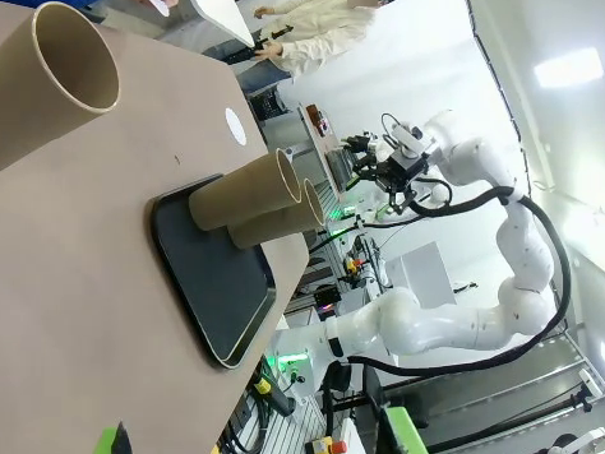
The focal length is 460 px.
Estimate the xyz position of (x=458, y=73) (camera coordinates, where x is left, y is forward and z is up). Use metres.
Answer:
(-1.168, 3.190, 1.144)

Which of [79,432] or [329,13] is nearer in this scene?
[79,432]

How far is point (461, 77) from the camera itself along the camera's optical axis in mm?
3201

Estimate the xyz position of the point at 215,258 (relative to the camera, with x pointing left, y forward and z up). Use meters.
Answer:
(0.136, 0.713, -0.048)

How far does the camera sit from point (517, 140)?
3.40m

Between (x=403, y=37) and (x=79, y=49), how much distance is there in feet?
10.37

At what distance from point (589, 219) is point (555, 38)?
1415 mm

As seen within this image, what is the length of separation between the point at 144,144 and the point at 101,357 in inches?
13.22

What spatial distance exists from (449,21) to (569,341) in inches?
118.74

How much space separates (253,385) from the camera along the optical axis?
974mm

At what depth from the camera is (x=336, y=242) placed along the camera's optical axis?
2588mm

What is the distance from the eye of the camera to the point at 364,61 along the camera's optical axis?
3.15 metres

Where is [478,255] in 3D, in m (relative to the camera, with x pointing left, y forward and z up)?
(-1.396, 3.499, -0.209)

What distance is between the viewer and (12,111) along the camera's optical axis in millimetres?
238

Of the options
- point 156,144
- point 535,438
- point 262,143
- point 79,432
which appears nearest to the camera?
point 79,432

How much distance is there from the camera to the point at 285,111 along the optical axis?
319.3cm

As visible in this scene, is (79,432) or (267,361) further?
(267,361)

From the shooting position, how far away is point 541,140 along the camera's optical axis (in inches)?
148.27

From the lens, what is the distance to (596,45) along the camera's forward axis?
7.535ft

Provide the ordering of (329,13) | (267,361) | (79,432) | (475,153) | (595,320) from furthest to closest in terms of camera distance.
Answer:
1. (595,320)
2. (329,13)
3. (267,361)
4. (475,153)
5. (79,432)

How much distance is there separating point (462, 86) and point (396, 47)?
581 millimetres

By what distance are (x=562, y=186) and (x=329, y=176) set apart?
2.42m

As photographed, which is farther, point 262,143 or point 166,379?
point 262,143
